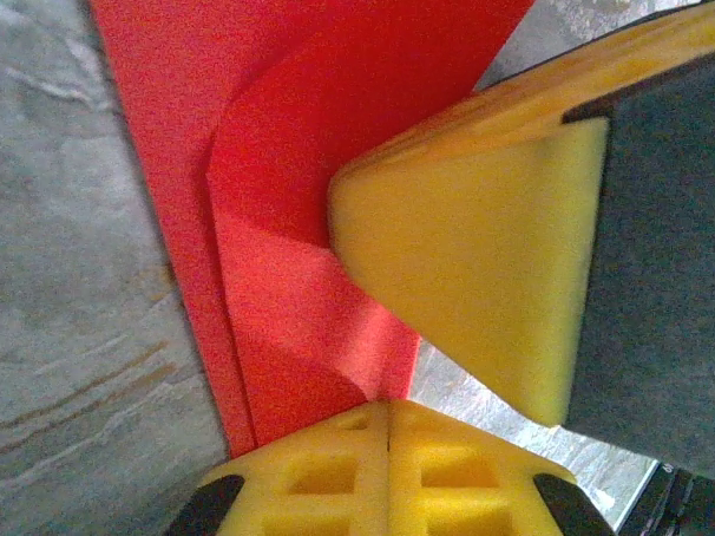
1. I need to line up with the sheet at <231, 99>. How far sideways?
left: 0.8 in
